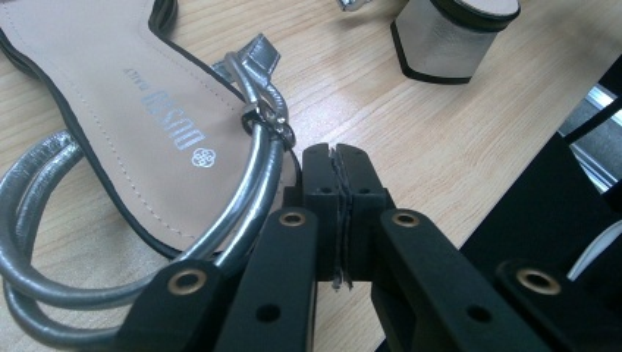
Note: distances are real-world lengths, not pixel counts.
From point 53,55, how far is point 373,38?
0.18 metres

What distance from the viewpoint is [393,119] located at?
0.617 ft

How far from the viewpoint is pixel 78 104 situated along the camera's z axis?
120mm

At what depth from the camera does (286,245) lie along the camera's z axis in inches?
2.62

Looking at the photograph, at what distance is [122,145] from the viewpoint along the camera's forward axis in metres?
0.11

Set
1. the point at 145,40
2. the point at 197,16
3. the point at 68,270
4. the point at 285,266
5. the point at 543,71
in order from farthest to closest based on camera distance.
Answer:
the point at 543,71 > the point at 197,16 > the point at 145,40 > the point at 68,270 > the point at 285,266

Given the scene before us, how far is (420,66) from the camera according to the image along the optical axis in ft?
0.66

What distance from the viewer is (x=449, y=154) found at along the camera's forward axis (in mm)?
186

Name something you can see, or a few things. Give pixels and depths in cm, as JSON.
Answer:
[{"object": "silver ankle strap", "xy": [250, 182], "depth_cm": 8.7}]

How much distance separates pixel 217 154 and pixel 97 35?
0.10 metres

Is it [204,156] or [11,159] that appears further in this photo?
[11,159]

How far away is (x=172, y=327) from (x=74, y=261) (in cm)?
9.9

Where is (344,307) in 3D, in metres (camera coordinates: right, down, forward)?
(0.014, 0.056, 0.136)

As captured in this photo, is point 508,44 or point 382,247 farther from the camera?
point 508,44

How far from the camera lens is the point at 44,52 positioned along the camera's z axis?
0.14m

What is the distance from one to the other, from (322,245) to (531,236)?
0.793 ft

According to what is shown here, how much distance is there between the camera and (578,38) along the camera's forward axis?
0.917ft

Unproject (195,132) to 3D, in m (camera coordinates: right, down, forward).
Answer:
(-0.037, -0.014, 0.103)
